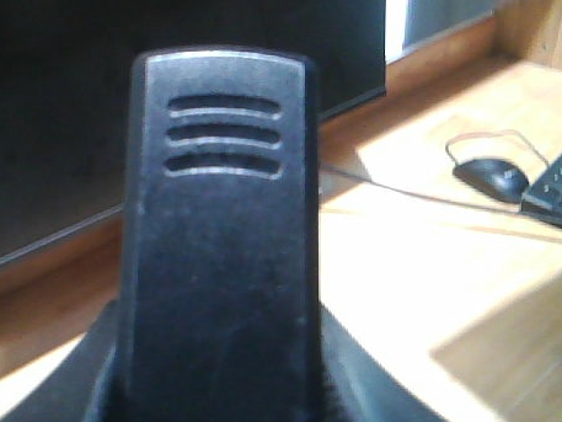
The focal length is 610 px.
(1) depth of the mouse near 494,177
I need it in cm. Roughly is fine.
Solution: Approximately 80cm
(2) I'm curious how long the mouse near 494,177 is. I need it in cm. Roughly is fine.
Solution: Approximately 9cm
